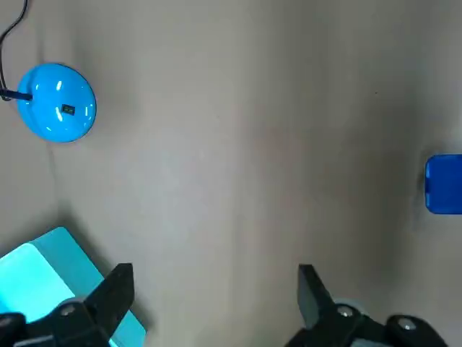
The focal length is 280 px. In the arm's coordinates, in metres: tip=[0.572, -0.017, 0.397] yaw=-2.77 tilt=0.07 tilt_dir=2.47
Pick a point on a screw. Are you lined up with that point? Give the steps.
Screw: pixel (405, 323)
Where the gripper would land: (224, 165)
Error right in the image ≈ 0.063 m
Error up in the image ≈ 0.016 m, ignoring height (the point only appears below the landing spot because of the viewpoint)
Image right, in the arm's axes = (cos(yaw), sin(yaw)) = (cos(-2.77), sin(-2.77)) = (-0.932, -0.363)
Image up, in the arm's axes = (-sin(yaw), cos(yaw)) = (0.363, -0.932)
Move = error right × image right + error up × image up = 0.063 × (-0.932, -0.363) + 0.016 × (0.363, -0.932) = (-0.053, -0.038) m
Goal = tip + move = (0.572, -0.017) + (-0.053, -0.038) = (0.519, -0.055) m
Distance to move = √((-0.053)² + (-0.038)²) = 0.065 m
Lined up (within 0.02 m)? 0.065 ≥ 0.02, so no
